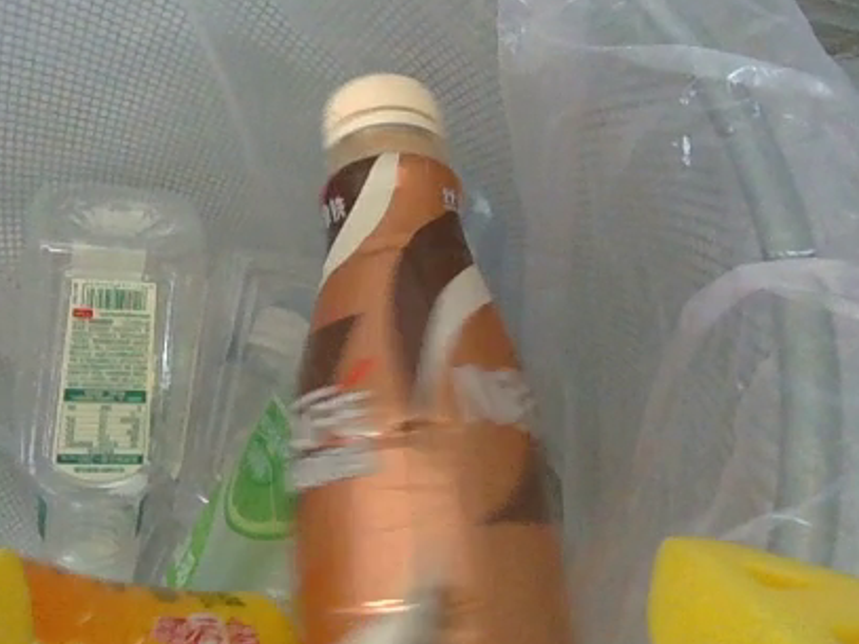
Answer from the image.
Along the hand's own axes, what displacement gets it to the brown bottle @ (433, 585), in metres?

Move the gripper 0.018 metres right, 0.045 metres down and 0.043 metres forward.

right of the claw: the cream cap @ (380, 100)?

yes

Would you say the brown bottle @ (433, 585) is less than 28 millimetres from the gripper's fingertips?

no

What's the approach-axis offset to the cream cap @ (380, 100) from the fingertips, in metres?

0.149 metres ahead.

